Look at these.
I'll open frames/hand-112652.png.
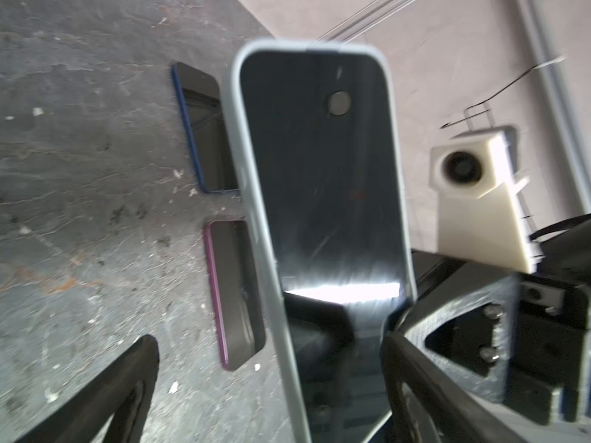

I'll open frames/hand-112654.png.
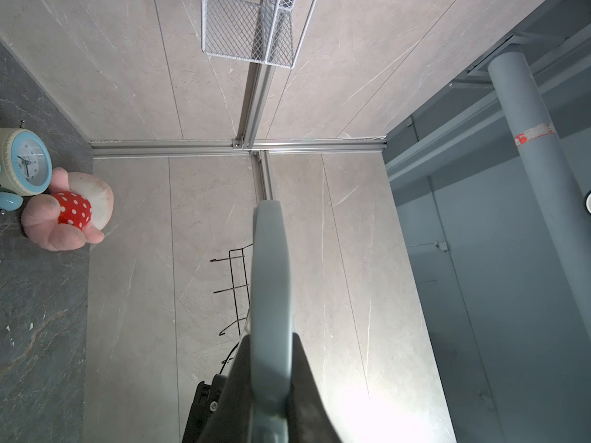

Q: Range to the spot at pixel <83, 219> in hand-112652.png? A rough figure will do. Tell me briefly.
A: Looks like 6 inches.
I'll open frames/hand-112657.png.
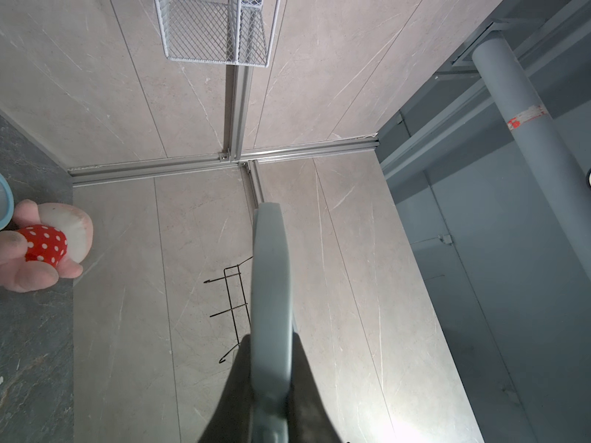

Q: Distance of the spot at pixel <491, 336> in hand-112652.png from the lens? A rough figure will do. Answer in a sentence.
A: I'd estimate 6 inches.
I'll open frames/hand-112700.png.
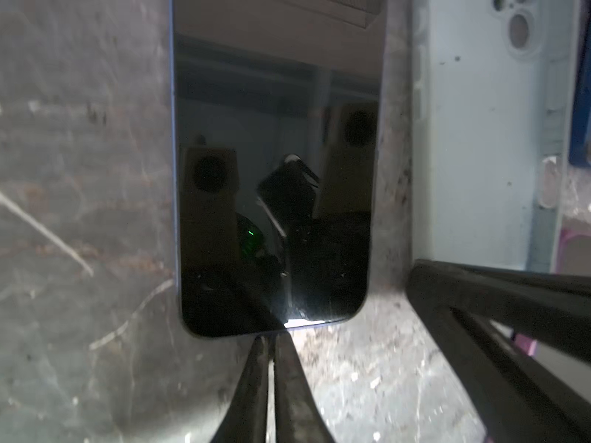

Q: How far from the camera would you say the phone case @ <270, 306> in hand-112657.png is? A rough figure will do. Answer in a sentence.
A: The depth is 3 inches.
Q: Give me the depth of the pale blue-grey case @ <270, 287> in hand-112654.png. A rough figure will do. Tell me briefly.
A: Around 3 inches.
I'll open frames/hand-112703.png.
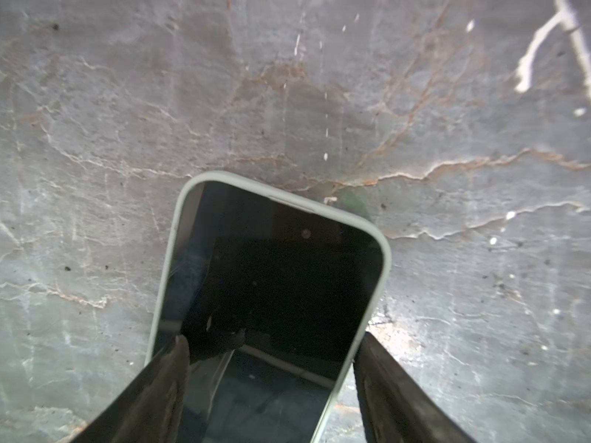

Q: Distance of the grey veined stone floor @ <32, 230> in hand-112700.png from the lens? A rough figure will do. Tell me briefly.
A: Roughly 3 inches from the viewpoint.
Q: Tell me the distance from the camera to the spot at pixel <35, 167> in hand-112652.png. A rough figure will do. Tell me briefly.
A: Roughly 6 inches.
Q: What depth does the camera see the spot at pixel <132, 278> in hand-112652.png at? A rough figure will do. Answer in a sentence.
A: The spot at pixel <132, 278> in hand-112652.png sits about 7 inches away.
